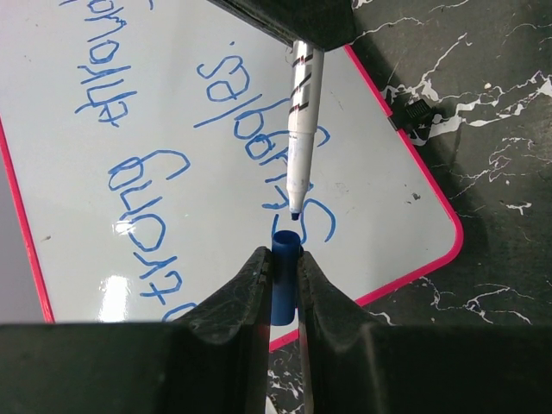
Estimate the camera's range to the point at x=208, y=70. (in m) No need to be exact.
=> About 0.32 m from the camera.
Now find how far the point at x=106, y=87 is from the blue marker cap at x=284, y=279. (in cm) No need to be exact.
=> I get 26 cm.
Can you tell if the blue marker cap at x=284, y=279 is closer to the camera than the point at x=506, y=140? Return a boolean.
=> True
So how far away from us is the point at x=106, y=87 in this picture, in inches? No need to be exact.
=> It's 13 in away.
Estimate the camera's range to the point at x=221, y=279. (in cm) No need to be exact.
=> Depth: 27 cm.
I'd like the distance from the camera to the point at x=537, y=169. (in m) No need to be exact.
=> It's roughly 0.25 m from the lens.
